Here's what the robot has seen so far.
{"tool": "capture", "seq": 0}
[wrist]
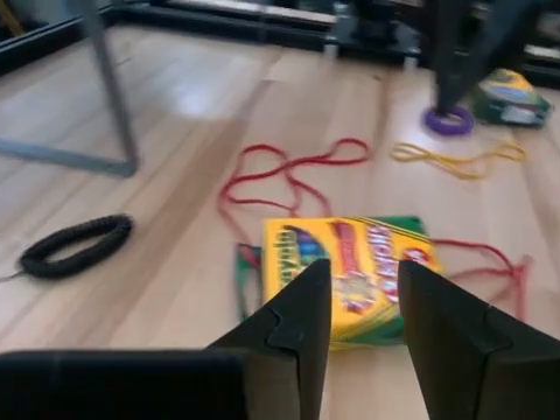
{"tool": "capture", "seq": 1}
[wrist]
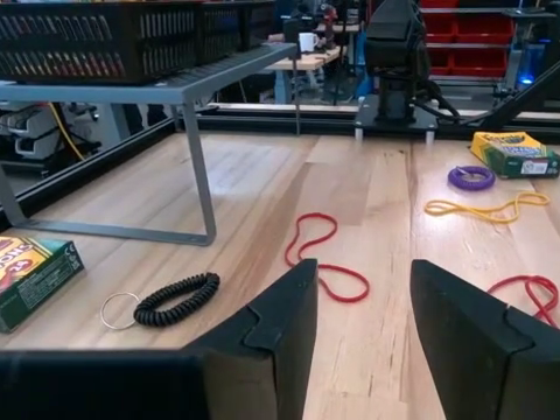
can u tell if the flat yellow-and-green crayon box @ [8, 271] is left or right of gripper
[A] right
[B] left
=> [B]
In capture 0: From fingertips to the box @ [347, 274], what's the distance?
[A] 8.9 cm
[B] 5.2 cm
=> [A]
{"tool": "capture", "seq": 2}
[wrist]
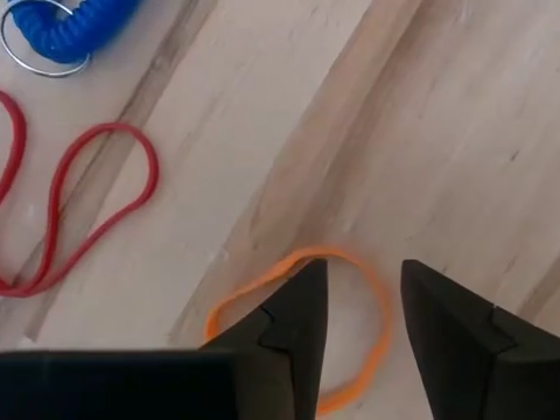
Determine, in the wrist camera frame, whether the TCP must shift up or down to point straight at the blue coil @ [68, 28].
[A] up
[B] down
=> [A]
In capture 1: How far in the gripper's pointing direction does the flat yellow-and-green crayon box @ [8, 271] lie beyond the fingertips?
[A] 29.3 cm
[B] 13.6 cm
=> [B]
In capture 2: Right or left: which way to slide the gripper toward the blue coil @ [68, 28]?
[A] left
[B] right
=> [A]
